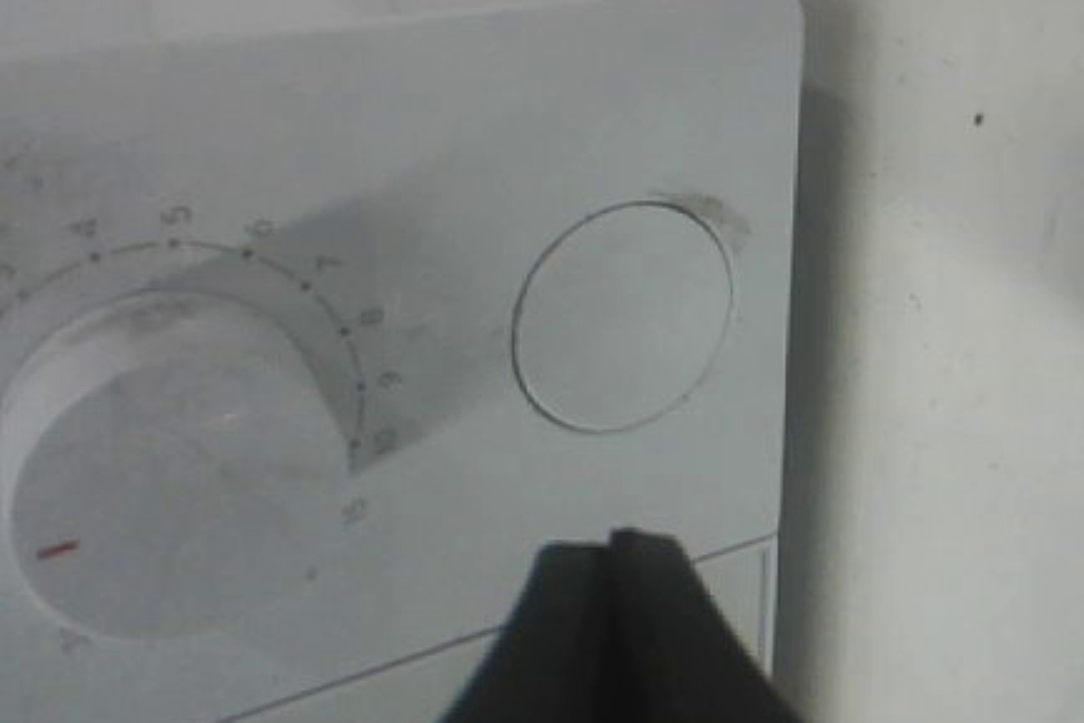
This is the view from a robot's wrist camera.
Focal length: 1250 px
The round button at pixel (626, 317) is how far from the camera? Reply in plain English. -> The distance between the lens and the round button at pixel (626, 317) is 18 centimetres.
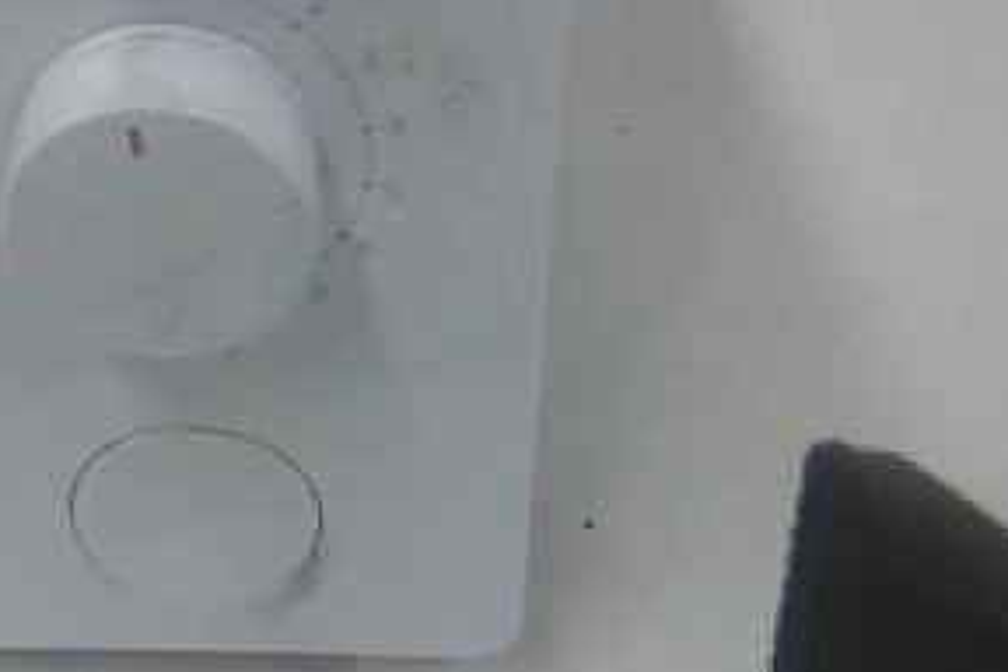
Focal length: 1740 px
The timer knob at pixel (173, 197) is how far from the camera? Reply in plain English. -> The distance between the lens and the timer knob at pixel (173, 197) is 19 centimetres.
